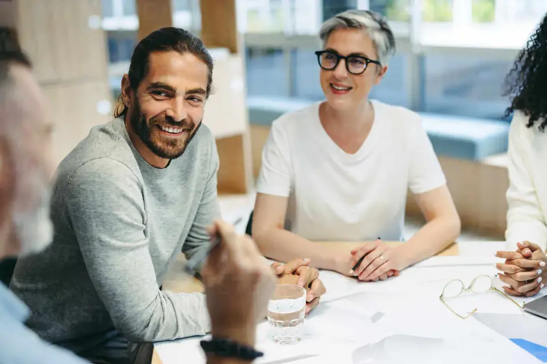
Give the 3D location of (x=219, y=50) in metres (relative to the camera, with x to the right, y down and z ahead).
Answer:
(-0.29, -0.70, 3.20)

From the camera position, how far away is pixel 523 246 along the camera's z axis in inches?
56.5

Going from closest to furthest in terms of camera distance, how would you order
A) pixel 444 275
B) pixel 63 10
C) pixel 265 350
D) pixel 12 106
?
pixel 12 106
pixel 265 350
pixel 444 275
pixel 63 10

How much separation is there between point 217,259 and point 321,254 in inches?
31.7

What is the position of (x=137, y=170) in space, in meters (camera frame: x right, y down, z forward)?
(-0.28, -0.02, 1.24)

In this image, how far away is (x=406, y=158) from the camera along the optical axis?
1.93m

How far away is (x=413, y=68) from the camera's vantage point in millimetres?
4207

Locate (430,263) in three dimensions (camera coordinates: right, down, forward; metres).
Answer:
(0.41, 0.21, 1.57)

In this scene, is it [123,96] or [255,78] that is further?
[255,78]

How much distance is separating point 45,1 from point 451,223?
6.74ft

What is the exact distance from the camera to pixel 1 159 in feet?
2.02

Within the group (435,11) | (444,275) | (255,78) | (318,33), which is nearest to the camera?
(444,275)

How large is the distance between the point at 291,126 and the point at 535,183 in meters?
0.76

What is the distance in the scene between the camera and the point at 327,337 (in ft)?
3.92

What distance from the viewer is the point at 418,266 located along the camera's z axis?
1559 millimetres

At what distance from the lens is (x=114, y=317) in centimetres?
118

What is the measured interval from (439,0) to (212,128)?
1.82 meters

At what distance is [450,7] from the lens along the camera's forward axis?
3.90 meters

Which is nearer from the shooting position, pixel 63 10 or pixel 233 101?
pixel 63 10

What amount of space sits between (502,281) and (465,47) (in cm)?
269

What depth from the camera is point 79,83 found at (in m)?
2.92

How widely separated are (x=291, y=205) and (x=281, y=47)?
10.4 ft

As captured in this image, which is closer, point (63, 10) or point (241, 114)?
point (63, 10)
